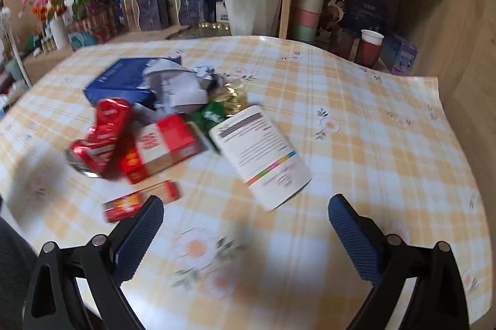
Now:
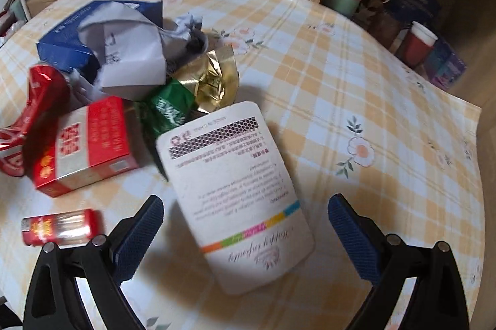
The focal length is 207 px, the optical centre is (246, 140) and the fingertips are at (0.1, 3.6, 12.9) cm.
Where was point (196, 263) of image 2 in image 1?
[243, 195]
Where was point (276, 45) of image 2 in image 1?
[261, 76]
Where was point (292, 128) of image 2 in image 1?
[282, 120]
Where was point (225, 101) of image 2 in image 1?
[241, 108]
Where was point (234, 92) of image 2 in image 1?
[245, 104]
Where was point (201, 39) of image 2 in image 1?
[215, 79]
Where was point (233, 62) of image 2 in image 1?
[242, 88]
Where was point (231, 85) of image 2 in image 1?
[243, 100]
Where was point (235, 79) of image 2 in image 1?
[244, 97]
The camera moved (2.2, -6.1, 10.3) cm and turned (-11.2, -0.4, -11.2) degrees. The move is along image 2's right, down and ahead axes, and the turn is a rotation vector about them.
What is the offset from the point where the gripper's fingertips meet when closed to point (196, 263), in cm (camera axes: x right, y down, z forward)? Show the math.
Match in image 1: (243, 195)
Lens distortion: too large to triangulate
Estimated depth ≈ 10.7 cm
Right of the camera ≈ -3.1 cm
Down from the camera ≈ 7.5 cm
From the fingertips = (right, down, depth) − fingertips = (-3.1, 7.5, 10.7) − (0.1, 3.6, 12.9) = (-3.2, 3.9, -2.2) cm
Between the fingers? no
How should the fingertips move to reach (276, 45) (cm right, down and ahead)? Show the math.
Match in image 1: (261, 76)
Lens distortion: too large to triangulate
Estimated depth ≈ 23.3 cm
Right of the camera ≈ 3.6 cm
Down from the camera ≈ -11.6 cm
From the fingertips = (right, down, depth) − fingertips = (3.6, -11.6, 23.3) − (0.1, 3.6, 12.9) = (3.5, -15.2, 10.4) cm
Between the fingers? no
